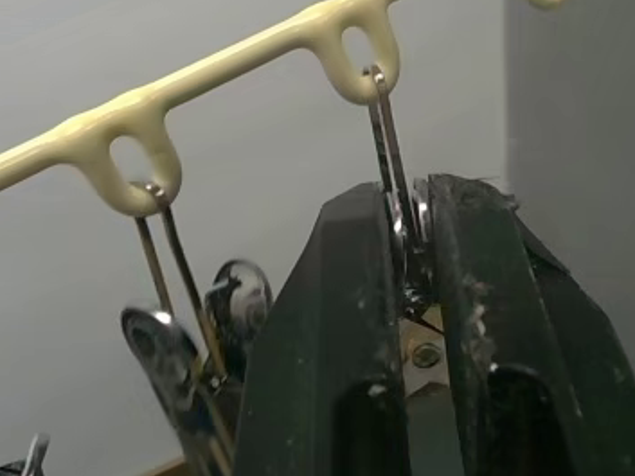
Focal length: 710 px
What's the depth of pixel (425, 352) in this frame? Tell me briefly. I'd say 89 mm.
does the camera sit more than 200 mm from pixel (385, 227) no
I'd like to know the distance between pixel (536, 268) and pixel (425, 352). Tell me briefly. It comes to 19 mm.
